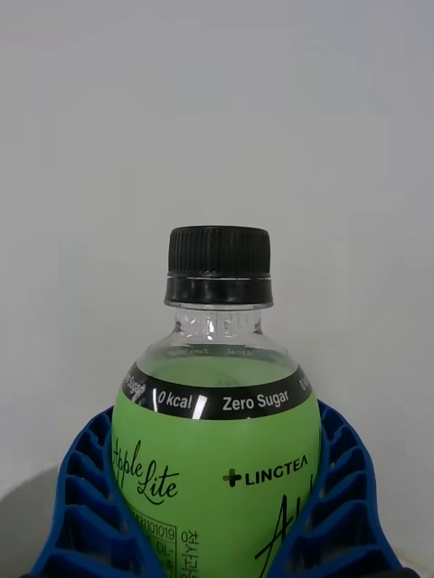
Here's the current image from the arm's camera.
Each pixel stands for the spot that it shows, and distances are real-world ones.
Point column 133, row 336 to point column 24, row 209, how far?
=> 17.0 cm
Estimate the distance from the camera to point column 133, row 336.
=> 32.1 cm
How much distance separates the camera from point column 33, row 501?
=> 35.5 cm
